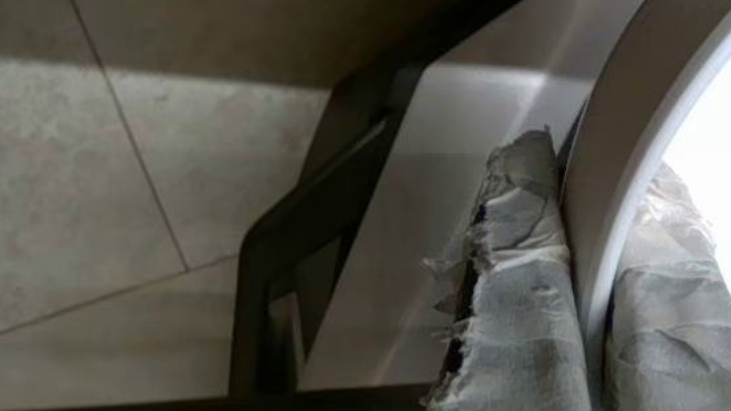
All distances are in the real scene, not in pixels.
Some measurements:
As the crow flies, pixel column 118, row 75 to pixel column 92, row 341 is 21.7 centimeters.
In camera coordinates, pixel column 305, row 112 has a depth of 68.7 centimeters.
Pixel column 31, row 385 and pixel column 332, row 236 sit about 37.1 centimeters from each other.
Weighing pixel column 332, row 236 against pixel column 118, row 75 for camera distance, the nearer is pixel column 332, row 236.
From the lens, pixel column 152, row 301 is about 72.1 centimeters away.
